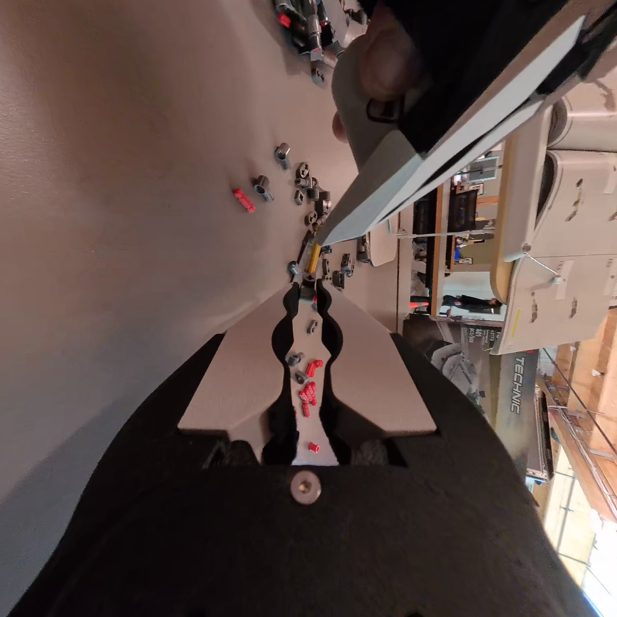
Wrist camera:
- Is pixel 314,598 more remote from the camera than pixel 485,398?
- no
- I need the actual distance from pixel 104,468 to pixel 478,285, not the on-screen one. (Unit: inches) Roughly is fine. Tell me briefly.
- Close to 229 inches.
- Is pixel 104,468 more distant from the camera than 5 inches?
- no
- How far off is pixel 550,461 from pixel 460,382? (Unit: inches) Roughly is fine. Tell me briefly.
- Straight line: 18 inches.
